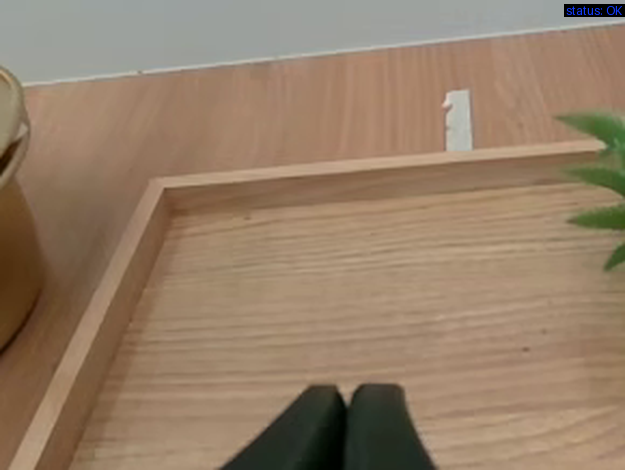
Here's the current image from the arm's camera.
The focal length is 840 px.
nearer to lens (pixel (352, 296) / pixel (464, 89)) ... Pixel (352, 296)
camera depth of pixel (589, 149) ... 320 mm
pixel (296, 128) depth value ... 426 mm
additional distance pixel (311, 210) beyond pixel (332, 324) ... 54 mm
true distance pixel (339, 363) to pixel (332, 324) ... 19 mm
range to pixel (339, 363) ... 283 mm
